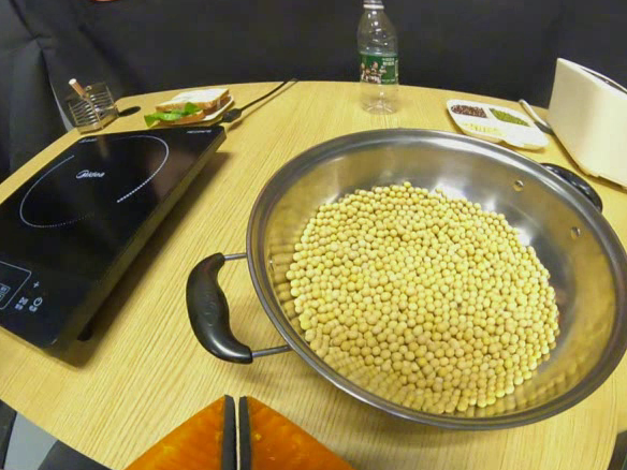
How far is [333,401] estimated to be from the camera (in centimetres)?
18.5

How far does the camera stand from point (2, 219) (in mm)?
253

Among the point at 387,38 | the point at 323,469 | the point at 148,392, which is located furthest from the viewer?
the point at 387,38

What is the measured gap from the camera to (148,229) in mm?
252

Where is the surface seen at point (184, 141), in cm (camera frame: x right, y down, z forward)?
(-13.8, -12.0, 34.8)

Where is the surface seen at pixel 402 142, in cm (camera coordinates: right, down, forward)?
(8.3, -9.4, 29.5)

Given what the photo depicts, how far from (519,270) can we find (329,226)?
162 millimetres

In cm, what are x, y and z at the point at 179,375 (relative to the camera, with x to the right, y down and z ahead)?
(-8.3, 10.5, 19.5)

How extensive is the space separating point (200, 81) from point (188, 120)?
361 mm

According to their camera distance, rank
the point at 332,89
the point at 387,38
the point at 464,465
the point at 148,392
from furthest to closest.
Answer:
1. the point at 332,89
2. the point at 387,38
3. the point at 148,392
4. the point at 464,465

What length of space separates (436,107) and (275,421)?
58.7cm

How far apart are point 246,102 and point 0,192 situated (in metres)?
0.466

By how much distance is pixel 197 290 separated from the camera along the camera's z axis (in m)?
0.169

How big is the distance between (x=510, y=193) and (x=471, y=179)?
1.57 inches

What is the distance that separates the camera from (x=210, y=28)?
615mm

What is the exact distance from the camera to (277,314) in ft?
0.513

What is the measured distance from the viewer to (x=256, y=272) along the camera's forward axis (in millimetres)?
177

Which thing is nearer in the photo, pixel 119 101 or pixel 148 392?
pixel 148 392

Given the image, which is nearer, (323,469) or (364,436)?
(323,469)

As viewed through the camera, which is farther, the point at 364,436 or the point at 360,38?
the point at 360,38

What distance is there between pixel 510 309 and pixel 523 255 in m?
0.061

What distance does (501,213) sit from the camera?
27.5 centimetres

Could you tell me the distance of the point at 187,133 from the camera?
1.188ft
